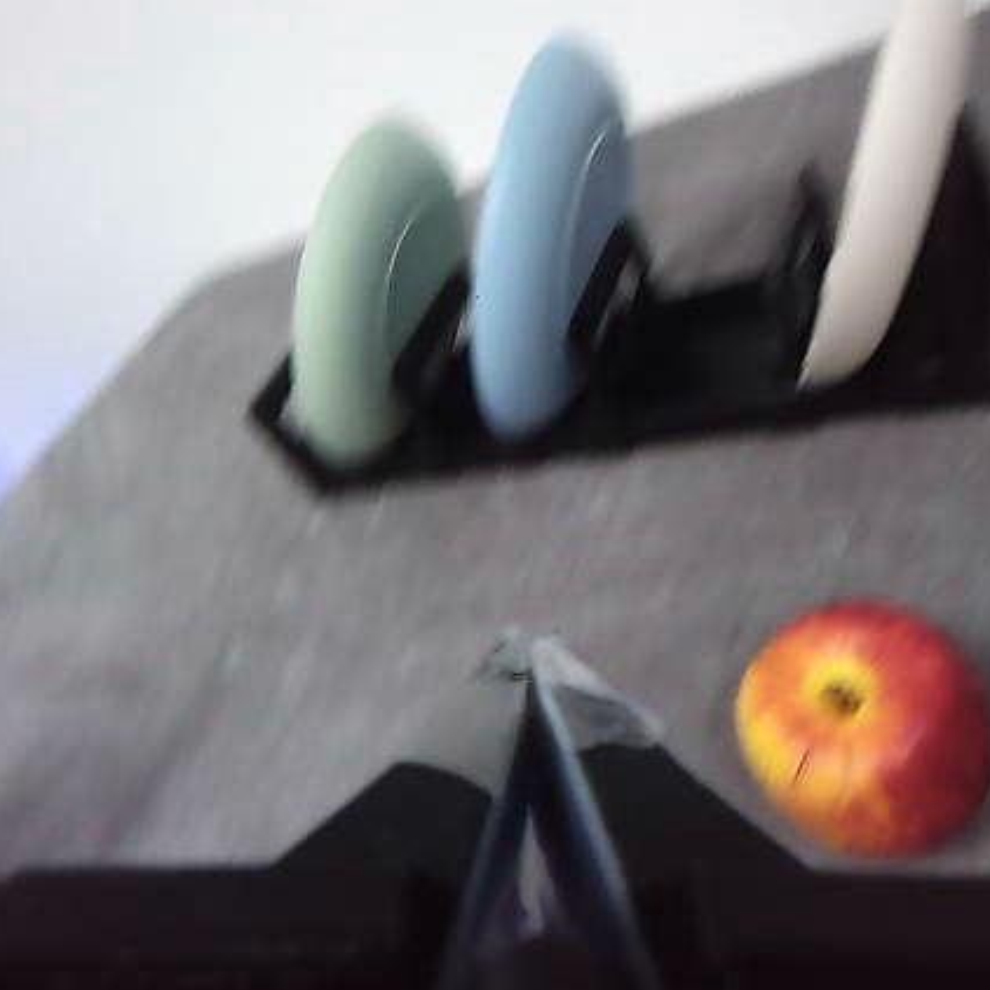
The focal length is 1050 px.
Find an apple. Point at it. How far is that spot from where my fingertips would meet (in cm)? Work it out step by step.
Where the fingertips would meet: at (531, 665), depth ~ 13.4 cm
Apple: at (866, 723), depth ~ 29.5 cm
Forward = object depth - fingertip depth = 29.5 - 13.4 = 16.1 cm
Right of the fingertips ~ 9.3 cm
Down from the fingertips ~ 4.7 cm
Distance = sqrt(forward**2 + right**2 + down**2) = sqrt(16.1**2 + 9.3**2 + 4.7**2) = 19.2 cm
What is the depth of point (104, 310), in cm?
119.9
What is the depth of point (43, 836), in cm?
55.0
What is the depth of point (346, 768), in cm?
47.6
